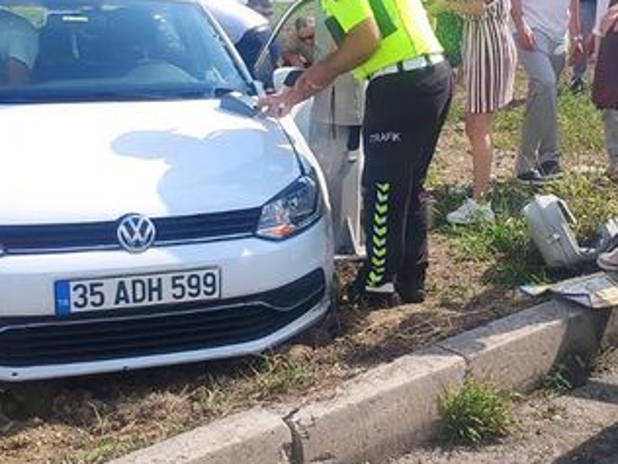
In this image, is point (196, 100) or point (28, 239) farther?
point (196, 100)

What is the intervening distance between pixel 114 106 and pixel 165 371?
3.92ft

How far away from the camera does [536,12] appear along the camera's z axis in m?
7.24

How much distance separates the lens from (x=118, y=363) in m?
3.97

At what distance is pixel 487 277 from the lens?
17.0 feet

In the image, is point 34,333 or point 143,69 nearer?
point 34,333

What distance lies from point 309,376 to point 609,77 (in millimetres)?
2014

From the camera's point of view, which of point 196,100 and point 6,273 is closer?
point 6,273

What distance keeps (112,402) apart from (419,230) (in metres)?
1.51

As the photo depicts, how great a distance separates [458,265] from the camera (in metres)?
5.39

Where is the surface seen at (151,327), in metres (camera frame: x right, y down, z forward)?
(-0.53, 0.33, 3.97)

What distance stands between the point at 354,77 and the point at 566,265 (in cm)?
128

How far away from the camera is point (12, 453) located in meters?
3.62

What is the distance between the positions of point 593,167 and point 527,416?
3.58 metres

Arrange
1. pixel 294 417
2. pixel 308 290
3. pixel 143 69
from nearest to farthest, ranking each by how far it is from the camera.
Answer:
pixel 294 417, pixel 308 290, pixel 143 69

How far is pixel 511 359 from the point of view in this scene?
13.9ft

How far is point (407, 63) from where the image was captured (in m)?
4.56

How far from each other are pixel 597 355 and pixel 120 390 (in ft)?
6.23

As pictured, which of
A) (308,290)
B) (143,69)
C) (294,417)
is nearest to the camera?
(294,417)

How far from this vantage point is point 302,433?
11.8 ft

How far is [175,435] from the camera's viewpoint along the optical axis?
3652 mm

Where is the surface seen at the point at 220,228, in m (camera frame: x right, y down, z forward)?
(-0.31, -0.01, 4.11)

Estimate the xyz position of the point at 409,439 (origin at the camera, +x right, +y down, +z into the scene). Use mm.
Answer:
(342, 702, 3883)
